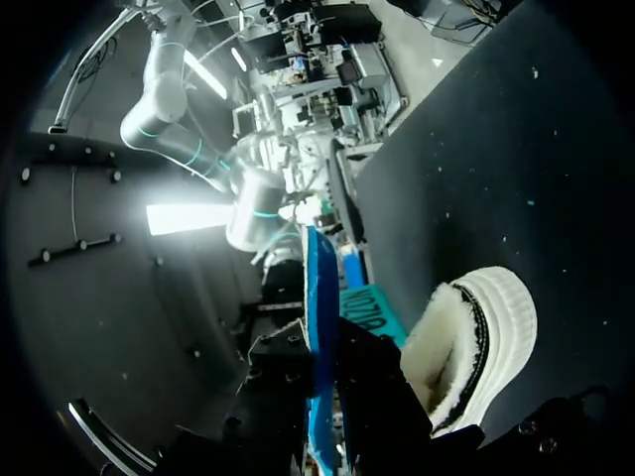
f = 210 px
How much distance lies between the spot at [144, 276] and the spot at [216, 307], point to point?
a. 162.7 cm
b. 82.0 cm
a

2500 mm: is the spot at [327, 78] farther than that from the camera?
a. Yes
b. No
b

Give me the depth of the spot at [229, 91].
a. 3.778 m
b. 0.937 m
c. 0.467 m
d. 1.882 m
a

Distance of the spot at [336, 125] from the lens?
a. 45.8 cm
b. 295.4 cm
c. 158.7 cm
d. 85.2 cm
b

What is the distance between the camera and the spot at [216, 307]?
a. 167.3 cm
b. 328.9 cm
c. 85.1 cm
b

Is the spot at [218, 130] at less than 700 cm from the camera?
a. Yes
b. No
a

